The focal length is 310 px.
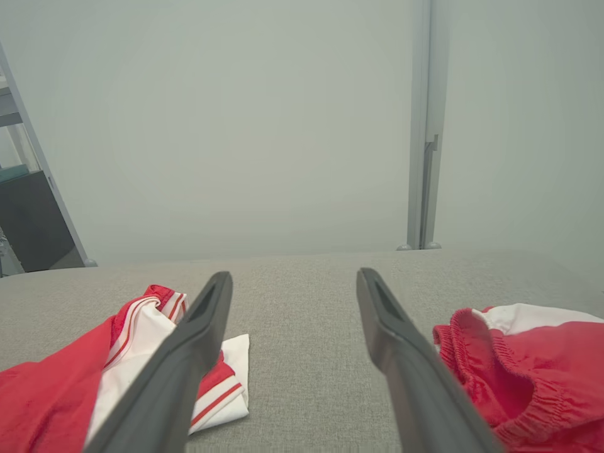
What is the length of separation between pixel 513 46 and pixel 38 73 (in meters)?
1.082

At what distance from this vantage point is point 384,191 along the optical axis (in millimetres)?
773

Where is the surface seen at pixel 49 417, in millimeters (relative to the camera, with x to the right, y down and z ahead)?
(-176, 132, 193)

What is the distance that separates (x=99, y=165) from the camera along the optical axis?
2.715 feet

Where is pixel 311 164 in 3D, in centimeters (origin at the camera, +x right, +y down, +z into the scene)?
(2.1, -14.9, 76.7)

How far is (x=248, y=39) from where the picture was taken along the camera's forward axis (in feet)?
2.258

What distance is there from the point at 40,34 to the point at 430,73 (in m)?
0.900

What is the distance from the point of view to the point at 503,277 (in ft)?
1.340

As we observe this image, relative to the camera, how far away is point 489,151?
2.352 ft

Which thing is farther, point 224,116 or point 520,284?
point 224,116

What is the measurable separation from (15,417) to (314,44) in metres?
0.742

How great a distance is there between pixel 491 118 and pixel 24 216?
1.944 meters

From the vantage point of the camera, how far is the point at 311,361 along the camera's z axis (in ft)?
0.933

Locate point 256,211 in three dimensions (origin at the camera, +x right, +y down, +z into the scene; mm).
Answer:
(-123, -38, 827)

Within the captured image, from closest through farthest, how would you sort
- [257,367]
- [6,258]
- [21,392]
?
[21,392] < [257,367] < [6,258]

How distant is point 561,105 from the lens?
0.668 m

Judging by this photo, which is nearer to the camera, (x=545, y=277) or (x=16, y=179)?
(x=545, y=277)

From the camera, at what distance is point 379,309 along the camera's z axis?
0.087 m

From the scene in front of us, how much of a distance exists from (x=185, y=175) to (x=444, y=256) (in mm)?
643

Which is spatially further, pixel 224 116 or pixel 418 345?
pixel 224 116

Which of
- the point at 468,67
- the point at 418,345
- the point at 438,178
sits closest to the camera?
the point at 418,345

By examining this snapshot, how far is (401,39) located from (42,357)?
795 mm

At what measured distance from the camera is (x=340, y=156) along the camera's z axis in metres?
0.754
